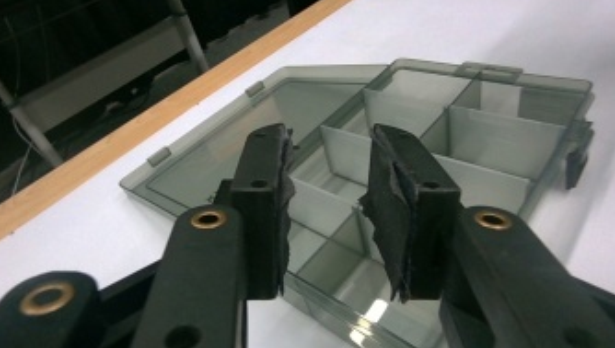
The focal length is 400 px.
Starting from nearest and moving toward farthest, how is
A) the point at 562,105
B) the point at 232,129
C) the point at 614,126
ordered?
1. the point at 562,105
2. the point at 614,126
3. the point at 232,129

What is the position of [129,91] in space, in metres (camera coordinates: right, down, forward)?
(-0.934, -0.435, 2.081)

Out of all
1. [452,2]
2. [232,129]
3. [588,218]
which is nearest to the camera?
[588,218]

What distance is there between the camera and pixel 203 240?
0.216ft

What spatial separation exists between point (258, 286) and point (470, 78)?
0.25 metres

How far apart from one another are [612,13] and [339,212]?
14.21 inches

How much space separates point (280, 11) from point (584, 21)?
7.767ft

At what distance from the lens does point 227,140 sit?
344mm

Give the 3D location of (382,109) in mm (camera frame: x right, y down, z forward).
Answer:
(52, -45, 283)

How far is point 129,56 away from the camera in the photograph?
5.385ft

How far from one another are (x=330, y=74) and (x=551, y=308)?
14.48 inches

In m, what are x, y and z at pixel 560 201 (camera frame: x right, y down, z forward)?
(0.144, 0.016, 0.227)

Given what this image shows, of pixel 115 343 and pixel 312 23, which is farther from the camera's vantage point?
pixel 312 23

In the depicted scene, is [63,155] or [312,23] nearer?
[312,23]

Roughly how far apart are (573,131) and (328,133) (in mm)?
136

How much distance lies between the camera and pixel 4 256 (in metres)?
0.30

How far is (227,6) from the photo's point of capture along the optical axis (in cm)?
225.6

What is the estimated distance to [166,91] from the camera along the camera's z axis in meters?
2.08

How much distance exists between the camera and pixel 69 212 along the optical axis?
0.32 m

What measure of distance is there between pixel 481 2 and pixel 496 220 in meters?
0.47

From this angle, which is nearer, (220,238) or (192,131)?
(220,238)

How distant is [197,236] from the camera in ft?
0.22

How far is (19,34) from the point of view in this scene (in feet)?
4.76
